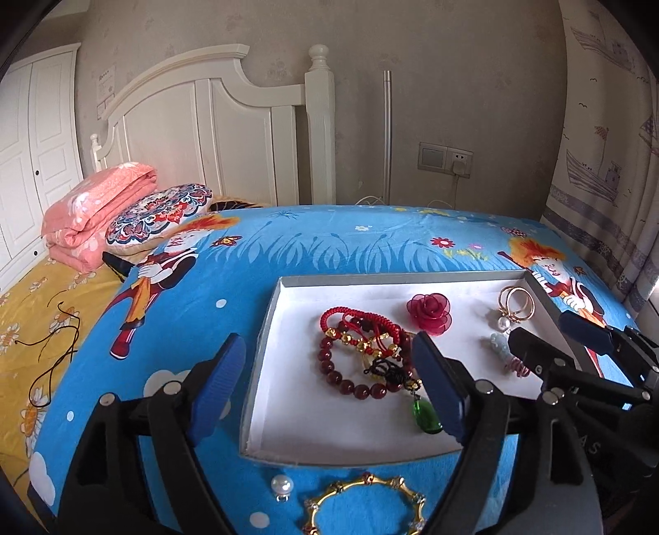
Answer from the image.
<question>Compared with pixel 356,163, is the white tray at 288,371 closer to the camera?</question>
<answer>yes</answer>
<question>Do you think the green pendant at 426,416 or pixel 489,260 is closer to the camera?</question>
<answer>green pendant at 426,416</answer>
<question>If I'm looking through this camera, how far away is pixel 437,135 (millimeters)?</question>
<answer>645</answer>
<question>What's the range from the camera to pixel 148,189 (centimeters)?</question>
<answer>88.3</answer>
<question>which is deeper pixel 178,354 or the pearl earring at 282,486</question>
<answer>pixel 178,354</answer>
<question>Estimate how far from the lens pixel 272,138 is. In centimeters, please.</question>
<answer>73.7</answer>
